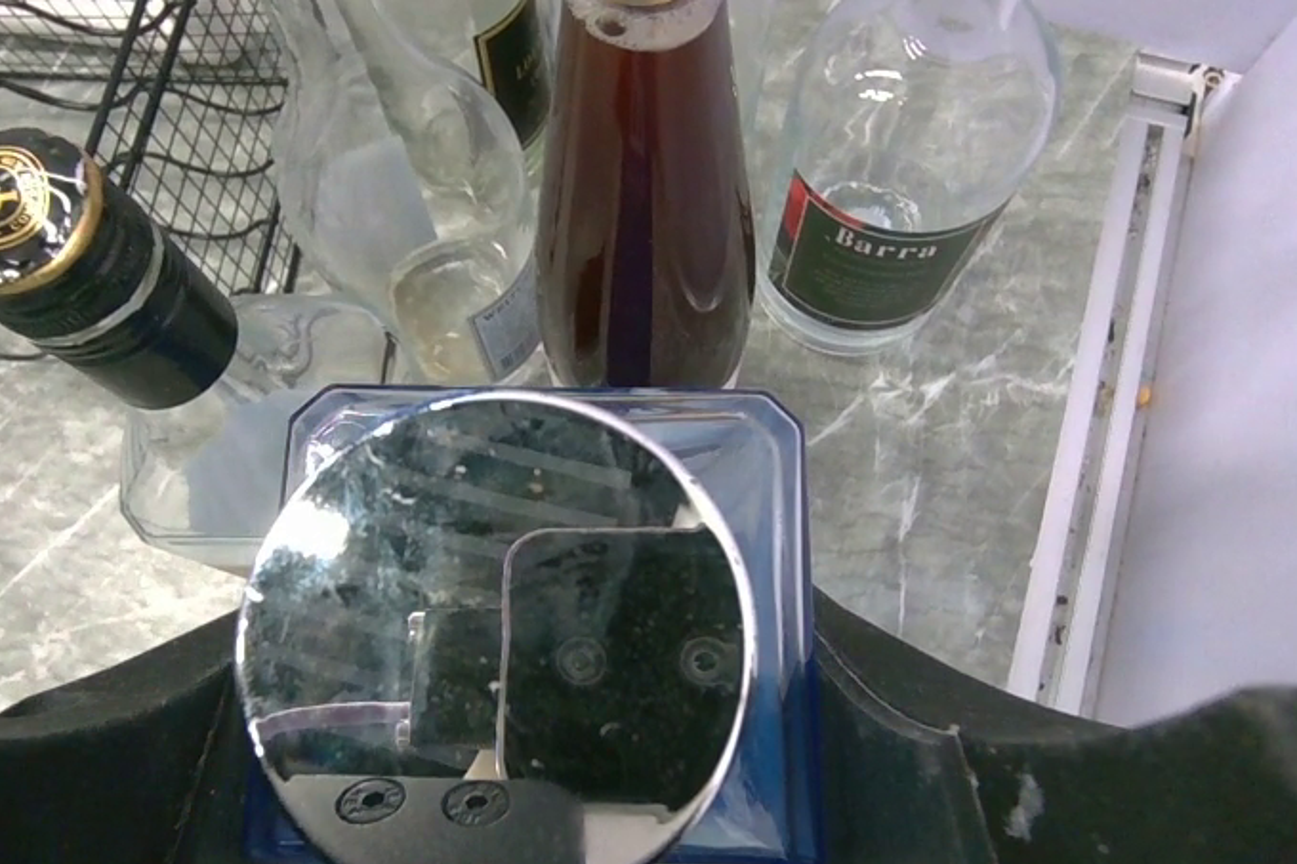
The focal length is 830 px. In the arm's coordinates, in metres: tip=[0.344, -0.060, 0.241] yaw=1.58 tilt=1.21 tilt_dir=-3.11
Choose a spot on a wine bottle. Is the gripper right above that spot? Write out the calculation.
Wine bottle: pixel (927, 86)
Spot straight below the gripper: (559, 557)
Gap right in the image ≈ 0.115 m
Gap up in the image ≈ 0.176 m
Image right, in the arm's axes = (cos(yaw), sin(yaw)) = (cos(1.58), sin(1.58)) = (-0.009, 1.000)
Image up, in the arm's axes = (-sin(yaw), cos(yaw)) = (-1.000, -0.009)
Move = gap right × image right + gap up × image up = 0.115 × (-0.009, 1.000) + 0.176 × (-1.000, -0.009) = (-0.177, 0.113) m
New position = tip + move = (0.344, -0.060) + (-0.177, 0.113) = (0.167, 0.053) m
Length of the move = √((-0.177)² + 0.113²) = 0.210 m
Lined up (within 0.02 m)? 0.210 ≥ 0.02, so no
